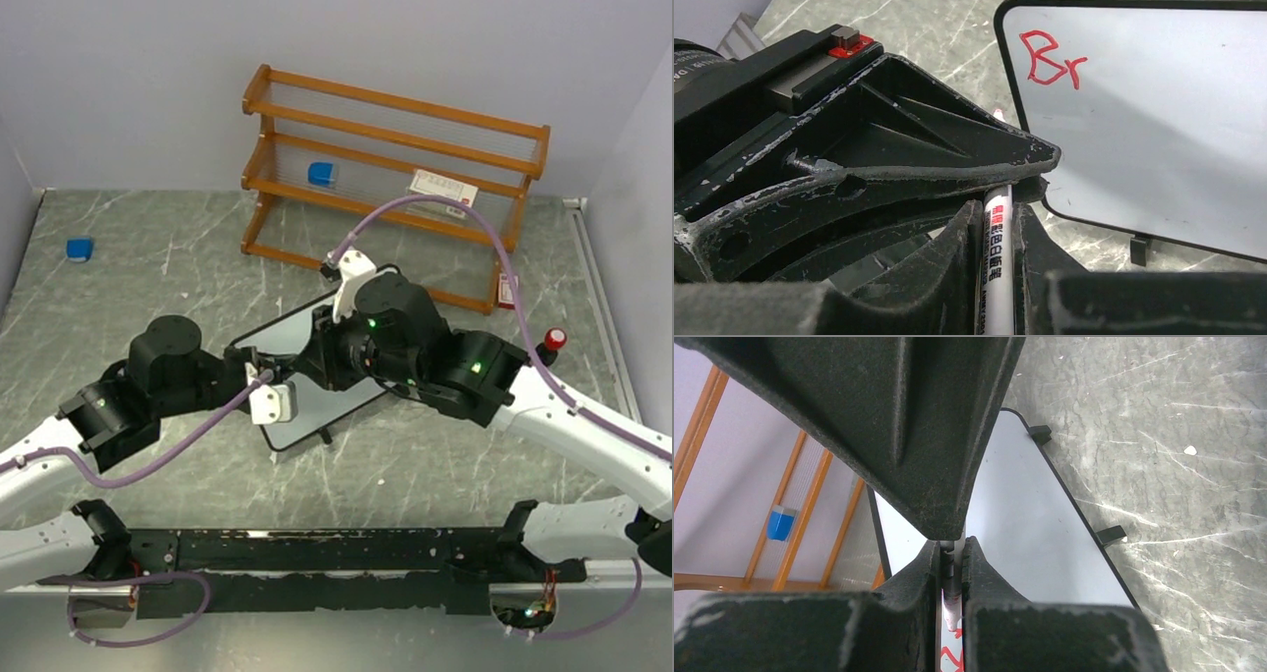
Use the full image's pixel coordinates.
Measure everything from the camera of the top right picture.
the whiteboard at [1232, 120] depth from viewpoint = 22 cm.
depth of the white marker at [996, 297] = 12 cm.
the surface at [1142, 44] camera depth = 21 cm.
